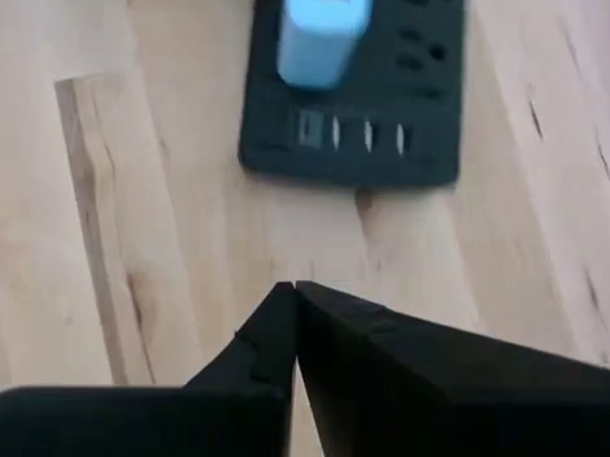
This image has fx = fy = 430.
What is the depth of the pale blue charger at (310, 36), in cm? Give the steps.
Real size ≈ 2.9 cm
Opposite edges: (281, 33), (357, 41)
Size in the image = √((357 − 281)² + (41 − 33)²) = 76 px
Distance = focal length × real size / size in the image = 430 × 2.9 / 76 = 16.4 cm
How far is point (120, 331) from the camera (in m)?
0.196
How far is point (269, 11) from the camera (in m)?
0.200
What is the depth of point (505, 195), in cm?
20.7
